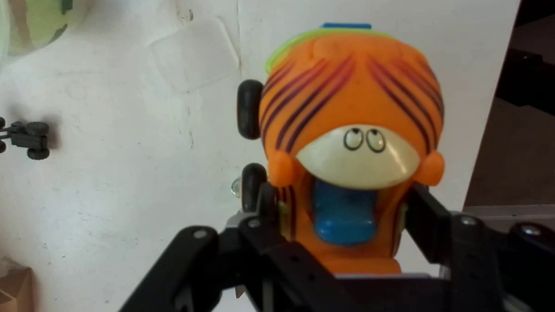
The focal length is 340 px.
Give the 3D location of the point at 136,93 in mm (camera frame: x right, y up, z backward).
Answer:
(-98, 43, -235)

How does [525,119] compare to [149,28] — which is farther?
[525,119]

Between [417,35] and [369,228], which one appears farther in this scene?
[417,35]

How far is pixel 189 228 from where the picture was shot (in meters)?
0.116

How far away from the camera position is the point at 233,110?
24.1cm

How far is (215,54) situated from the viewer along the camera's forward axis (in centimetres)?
22.4

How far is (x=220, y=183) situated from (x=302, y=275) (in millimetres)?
187

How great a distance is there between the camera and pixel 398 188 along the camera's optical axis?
13.8 cm

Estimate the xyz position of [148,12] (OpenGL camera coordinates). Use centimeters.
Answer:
(-8.1, 9.0, -21.2)

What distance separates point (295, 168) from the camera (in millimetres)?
129

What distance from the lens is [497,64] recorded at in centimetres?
23.0

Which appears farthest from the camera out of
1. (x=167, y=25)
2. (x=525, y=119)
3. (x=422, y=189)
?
(x=525, y=119)

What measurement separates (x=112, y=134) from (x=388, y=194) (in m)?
0.201

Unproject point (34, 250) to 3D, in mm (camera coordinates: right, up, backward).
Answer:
(-207, -80, -289)

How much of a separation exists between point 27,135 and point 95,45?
3.14 inches

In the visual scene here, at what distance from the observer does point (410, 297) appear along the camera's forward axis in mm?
88

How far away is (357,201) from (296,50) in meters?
0.064

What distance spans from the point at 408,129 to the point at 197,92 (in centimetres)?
15.6

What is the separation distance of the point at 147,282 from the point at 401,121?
98 millimetres

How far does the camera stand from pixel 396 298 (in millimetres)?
88

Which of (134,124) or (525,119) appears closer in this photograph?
(134,124)

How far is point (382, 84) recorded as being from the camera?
122 mm

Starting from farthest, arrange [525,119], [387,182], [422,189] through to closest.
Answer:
[525,119] > [422,189] > [387,182]
